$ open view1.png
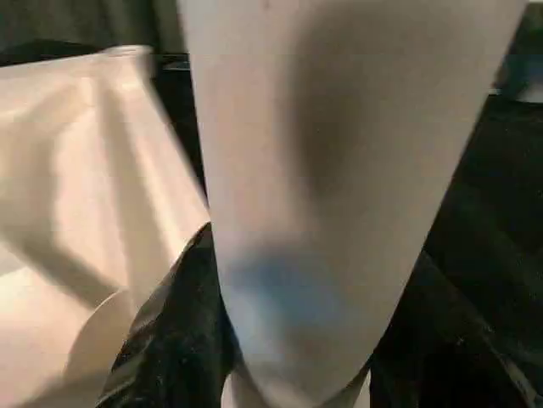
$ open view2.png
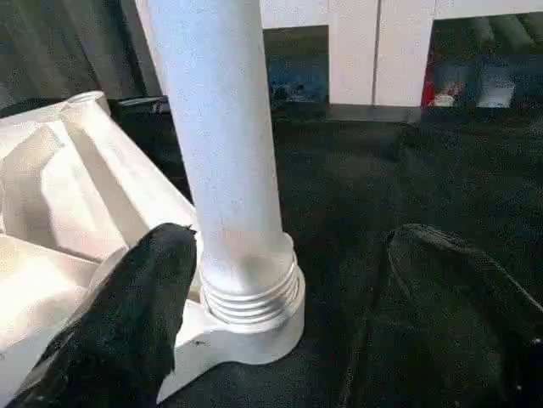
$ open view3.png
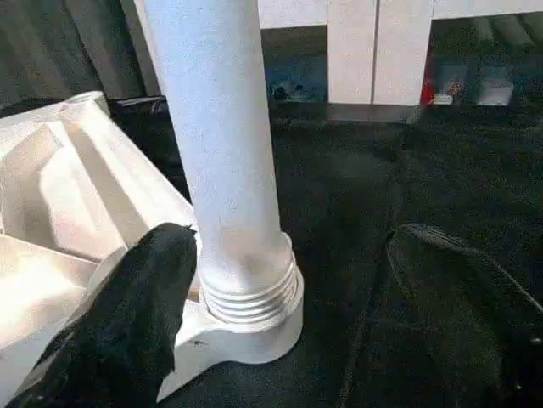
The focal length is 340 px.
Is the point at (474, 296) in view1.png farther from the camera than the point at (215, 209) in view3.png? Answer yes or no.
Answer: Yes.
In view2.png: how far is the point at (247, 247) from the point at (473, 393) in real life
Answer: About 103 millimetres.
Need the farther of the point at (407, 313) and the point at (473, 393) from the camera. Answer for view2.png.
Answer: The point at (407, 313).
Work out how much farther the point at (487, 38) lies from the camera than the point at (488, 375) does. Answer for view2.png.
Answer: About 357 millimetres.
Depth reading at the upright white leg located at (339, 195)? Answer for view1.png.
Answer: About 48 millimetres.
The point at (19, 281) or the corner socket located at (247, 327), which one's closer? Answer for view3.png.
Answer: The corner socket located at (247, 327).
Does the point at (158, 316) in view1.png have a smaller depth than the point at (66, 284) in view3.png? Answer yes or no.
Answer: Yes.
